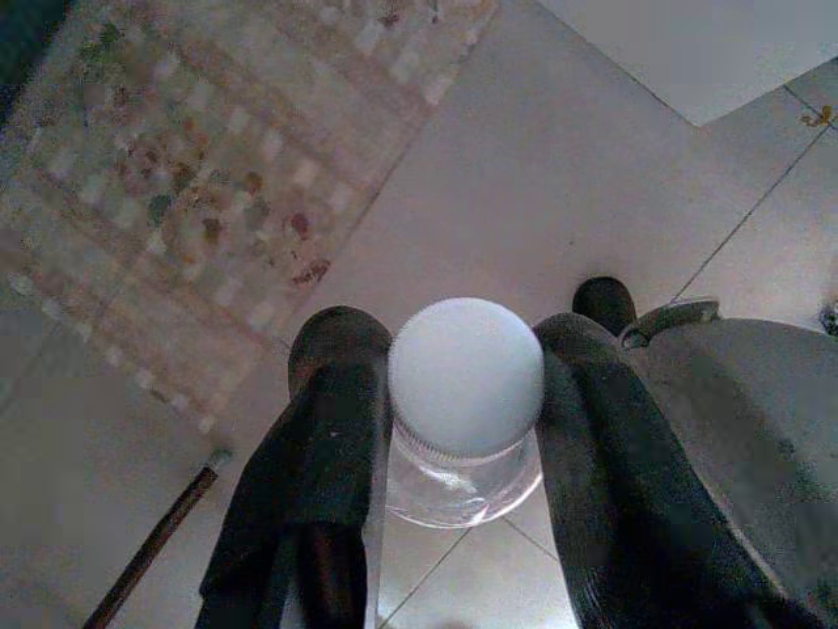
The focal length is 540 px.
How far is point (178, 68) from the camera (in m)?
0.659
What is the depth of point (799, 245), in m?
0.592
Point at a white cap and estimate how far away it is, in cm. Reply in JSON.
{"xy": [466, 361], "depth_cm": 8.7}
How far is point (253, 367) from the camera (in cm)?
69.8
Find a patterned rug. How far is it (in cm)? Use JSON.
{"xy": [214, 143], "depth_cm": 66.4}
